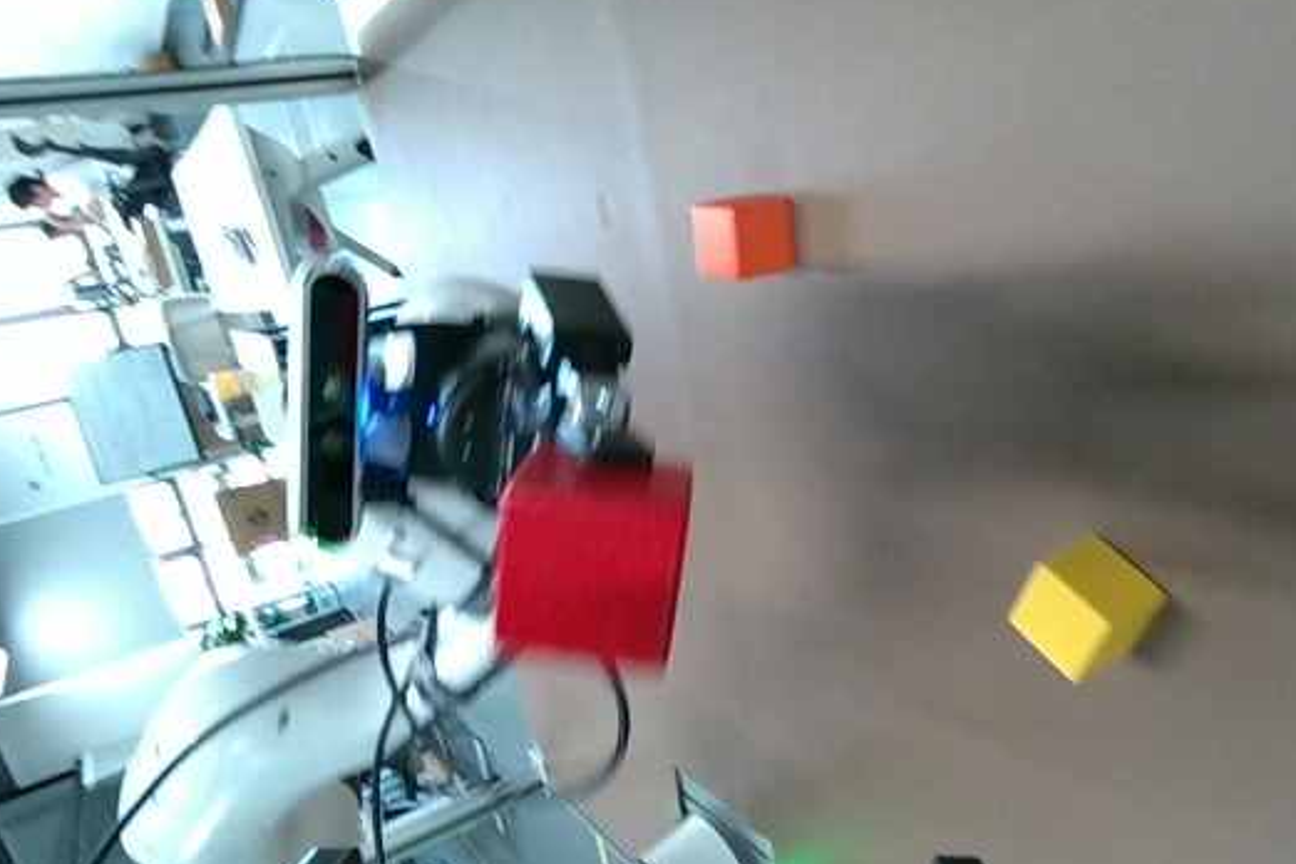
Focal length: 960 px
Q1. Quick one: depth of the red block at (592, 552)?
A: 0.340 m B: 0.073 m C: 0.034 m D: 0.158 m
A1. A

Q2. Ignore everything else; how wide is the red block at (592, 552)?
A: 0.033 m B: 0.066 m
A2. B

